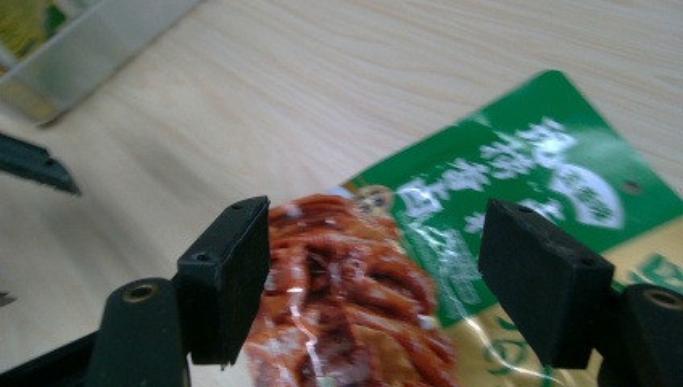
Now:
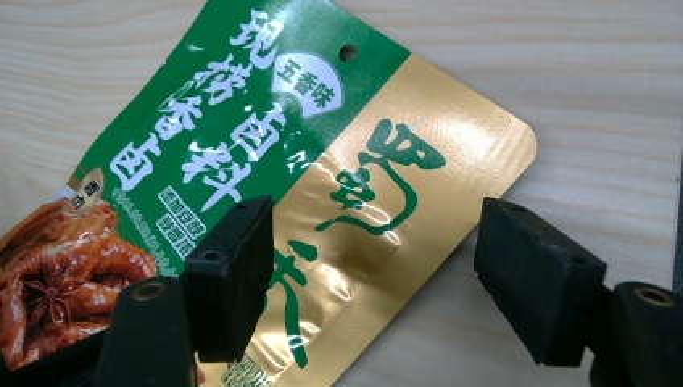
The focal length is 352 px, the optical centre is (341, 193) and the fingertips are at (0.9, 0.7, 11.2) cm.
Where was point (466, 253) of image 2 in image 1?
out of view
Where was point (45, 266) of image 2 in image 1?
[331, 248]
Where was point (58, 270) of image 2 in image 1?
[341, 255]
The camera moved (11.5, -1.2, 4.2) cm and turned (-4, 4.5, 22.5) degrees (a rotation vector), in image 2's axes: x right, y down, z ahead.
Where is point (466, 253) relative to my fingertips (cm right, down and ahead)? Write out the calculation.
In image 1: out of view, so can't triangulate
Depth ≈ 11.7 cm
Right of the camera = (x - centre x) · depth / focal length = (466 - 341) · 11.7 / 352 = 4.2 cm
Down from the camera = (y - centre y) · depth / focal length = (253 - 193) · 11.7 / 352 = 2.0 cm
From the fingertips = (right, down, depth) - fingertips = (4.2, 2.0, 11.7) - (0.9, 0.7, 11.2) = (3.3, 1.3, 0.5) cm
Between the fingers? maybe
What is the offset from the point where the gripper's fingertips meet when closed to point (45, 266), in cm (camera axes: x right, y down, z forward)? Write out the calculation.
In image 1: (331, 248)
Lens distortion: small
Corrected for the turn = (331, 248) rotated by (4, -4.5, -22.5) degrees = (321, 229)
Disparity in x = 321 - 45 = 276 px
Pixels from centre = 321 - 341 = -20 px
Depth = (focal length · move right - pixels from centre · move ahead) / disparity = (352 · 11.5 - (-20) · 4.2) / 276 = (4048 - (-84)) / 276 = 4132 / 276 = 15.0 cm
Right of the camera ≈ -12.8 cm
Down from the camera ≈ 3.2 cm
From the fingertips = (right, down, depth) - fingertips = (-12.8, 3.2, 15.0) - (0.9, 0.7, 11.2) = (-13.7, 2.5, 3.8) cm
Between the fingers? no
